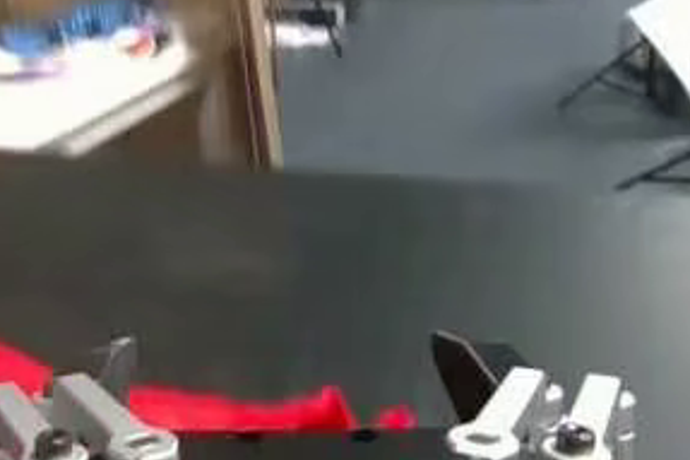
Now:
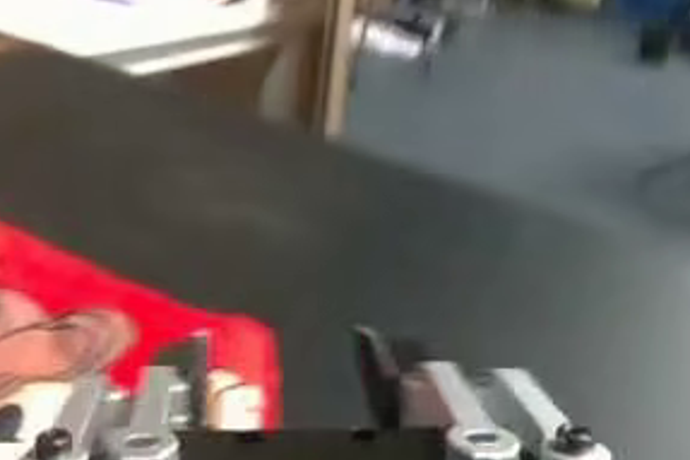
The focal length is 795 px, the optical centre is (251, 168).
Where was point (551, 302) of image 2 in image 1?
[496, 268]
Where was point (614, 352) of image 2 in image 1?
[553, 297]
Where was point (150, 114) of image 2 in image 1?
[116, 191]
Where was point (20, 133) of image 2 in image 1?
[9, 241]
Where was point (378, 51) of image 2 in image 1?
[291, 48]
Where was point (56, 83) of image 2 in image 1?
[22, 184]
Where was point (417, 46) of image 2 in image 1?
[325, 35]
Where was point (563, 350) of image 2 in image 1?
[514, 306]
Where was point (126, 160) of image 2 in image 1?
[110, 241]
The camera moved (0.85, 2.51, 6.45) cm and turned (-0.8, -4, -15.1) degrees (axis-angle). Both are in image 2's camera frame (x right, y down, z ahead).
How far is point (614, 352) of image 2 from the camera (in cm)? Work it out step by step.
In image 1: (553, 297)
Lens distortion: small
Corrected for the turn = (553, 297) rotated by (0.8, 4, 15.1) degrees = (572, 373)
Disparity in x = 572 - 614 = -42 px
Pixels from centre = 572 - 251 = 321 px
Depth = (focal length * move right - pixels from centre * move ahead) / disparity = (795 * 0.85 - 321 * 6.45) / (-42) = (675.75 - 2070.45) / (-42) = -1394.7 / (-42) = 33.2 cm
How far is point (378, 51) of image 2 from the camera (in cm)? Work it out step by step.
In image 1: (291, 48)
Lens distortion: small
Corrected for the turn = (291, 48) rotated by (0.8, 4, 15.1) degrees = (378, 58)
Disparity in y = 58 - 51 = 7 px, too small to triangulate
Depth by eye ≈ 387.6 cm
